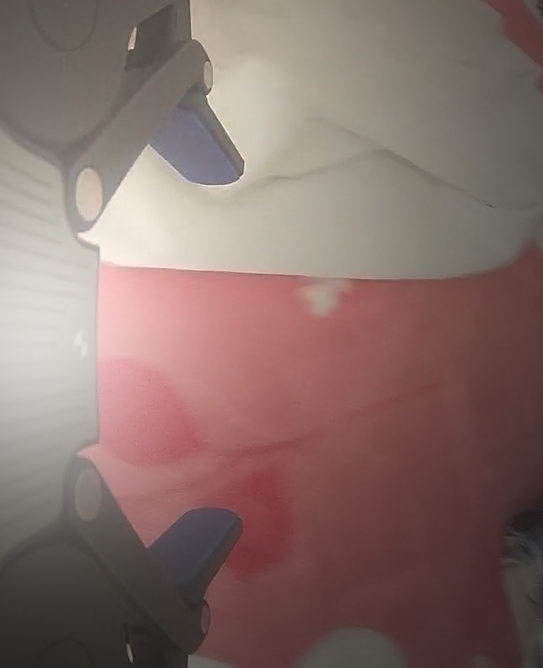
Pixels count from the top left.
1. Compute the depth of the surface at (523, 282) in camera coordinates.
37.8 cm from the camera.
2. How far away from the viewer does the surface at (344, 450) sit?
It's about 24.3 cm away.
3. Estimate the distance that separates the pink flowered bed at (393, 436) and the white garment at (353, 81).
About 21.4 cm.
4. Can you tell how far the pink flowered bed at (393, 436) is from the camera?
Roughly 26.3 cm.
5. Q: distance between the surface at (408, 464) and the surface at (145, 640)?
Best guess: 21.4 cm.
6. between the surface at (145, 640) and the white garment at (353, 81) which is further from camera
Probably the white garment at (353, 81).
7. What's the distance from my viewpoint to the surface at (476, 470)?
That's 29.2 cm.
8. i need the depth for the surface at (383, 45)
Estimated at 31.5 cm.
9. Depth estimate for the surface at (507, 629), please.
Close to 28.4 cm.
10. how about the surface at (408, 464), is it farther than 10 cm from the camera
Yes.
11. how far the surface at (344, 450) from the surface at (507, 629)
~20.0 cm
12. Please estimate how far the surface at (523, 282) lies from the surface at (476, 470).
Around 17.6 cm, point to point.
